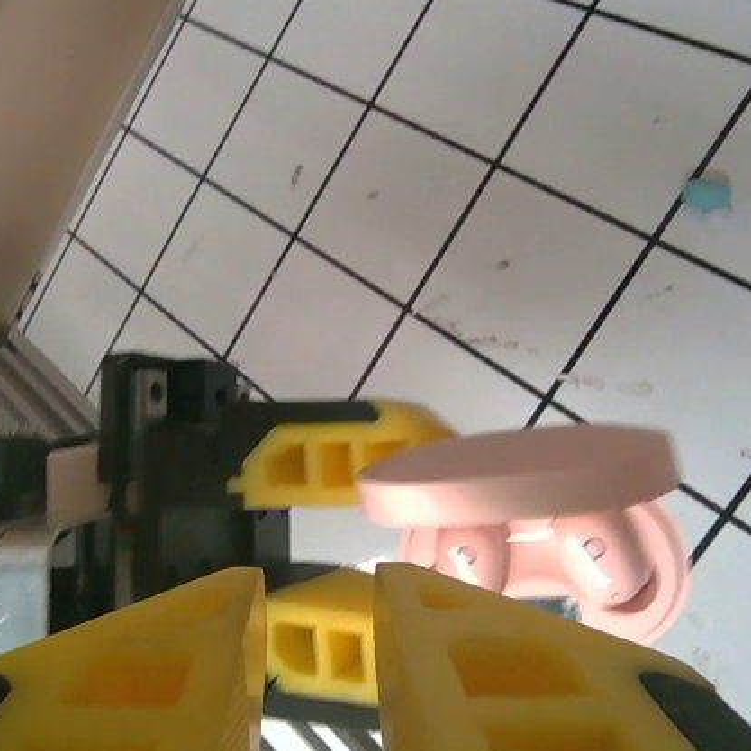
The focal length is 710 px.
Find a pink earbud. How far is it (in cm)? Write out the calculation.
Pixel: (606, 560)
Edges: (568, 572), (637, 537)
Size in pixels = sqrt((637 - 568)^2 + (572 - 537)^2) = 77 px
Actual size: about 1.5 cm
Depth = focal length * actual size / size in pixels = 710 * 1.5 / 77 = 13.8 cm
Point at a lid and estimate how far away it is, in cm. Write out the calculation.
Pixel: (503, 476)
Edges: (361, 493), (674, 457)
Size in pixels = sqrt((674 - 361)^2 + (493 - 457)^2) = 315 px
Actual size: about 5.6 cm
Depth = focal length * actual size / size in pixels = 710 * 5.6 / 315 = 12.6 cm
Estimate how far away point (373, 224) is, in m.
0.457
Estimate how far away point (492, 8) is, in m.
0.435
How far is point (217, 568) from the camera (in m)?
0.182
